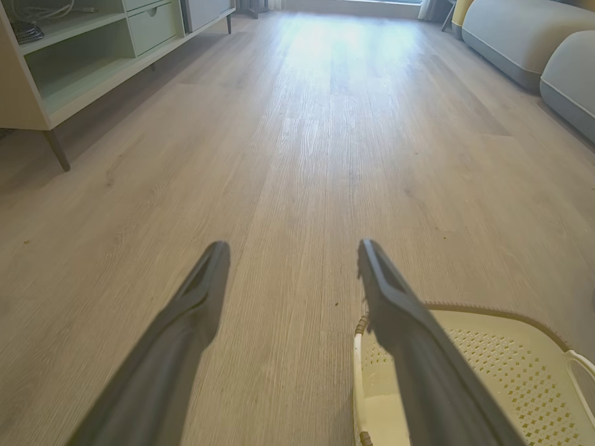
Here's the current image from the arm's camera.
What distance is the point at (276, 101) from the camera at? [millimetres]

1420

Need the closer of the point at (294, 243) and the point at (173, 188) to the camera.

point at (294, 243)

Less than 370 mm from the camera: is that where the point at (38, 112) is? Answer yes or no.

no

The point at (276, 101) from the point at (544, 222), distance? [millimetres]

1092

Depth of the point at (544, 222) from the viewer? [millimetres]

852

